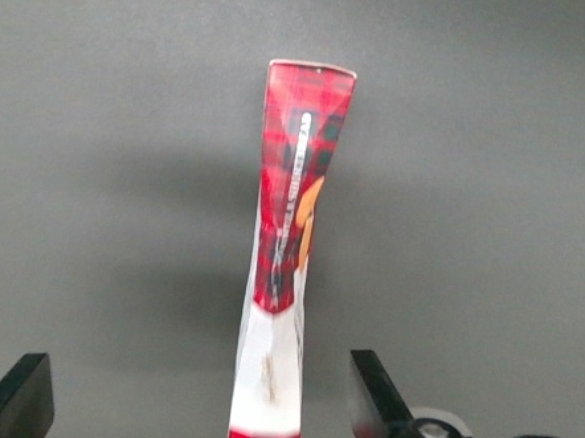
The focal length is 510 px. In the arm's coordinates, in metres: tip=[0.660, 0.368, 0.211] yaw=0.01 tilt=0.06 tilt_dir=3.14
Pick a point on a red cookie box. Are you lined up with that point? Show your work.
Red cookie box: at (286, 250)
Spot straight below the gripper: (230, 220)
Error right in the image: about 0.033 m
Error up in the image: about 0.007 m (as if seen from straight overhead; perspective puts the point's pixel below the landing spot)
Image right, in the arm's axes = (cos(yaw), sin(yaw)) = (cos(0.01), sin(0.01)) = (1.000, 0.010)
Image up, in the arm's axes = (-sin(yaw), cos(yaw)) = (-0.010, 1.000)
Move = error right * image right + error up * image up = 0.033 * (1.000, 0.010) + 0.007 * (-0.010, 1.000) = (0.033, 0.007) m
Target = tip + move = (0.660, 0.368) + (0.033, 0.007) = (0.693, 0.375) m
Distance to move = sqrt(0.033^2 + 0.007^2) = 0.034 m
Lined up (within 0.02 m)? 0.034 >= 0.02, so no
